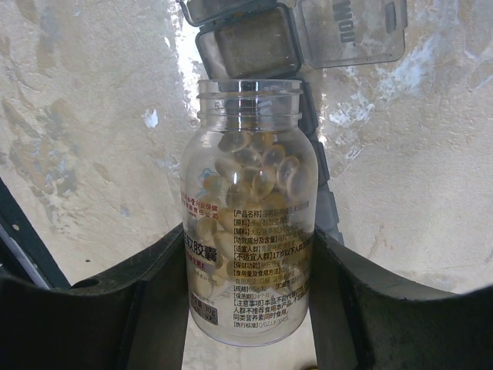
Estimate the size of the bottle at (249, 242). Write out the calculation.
Physical size ≈ 9.0 cm
Endpoints: (249, 80), (249, 345)
Apparent size = 345 - 80 = 265 px
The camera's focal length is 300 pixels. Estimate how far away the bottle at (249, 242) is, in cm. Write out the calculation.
Depth = focal length × physical size / apparent size = 300 × 9.0 / 265 = 10.2 cm
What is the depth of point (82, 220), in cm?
20.3
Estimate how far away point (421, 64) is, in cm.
13.9
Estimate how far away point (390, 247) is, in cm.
20.2
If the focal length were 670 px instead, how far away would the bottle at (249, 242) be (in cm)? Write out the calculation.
Depth = focal length × physical size / apparent size = 670 × 9.0 / 265 = 22.8 cm
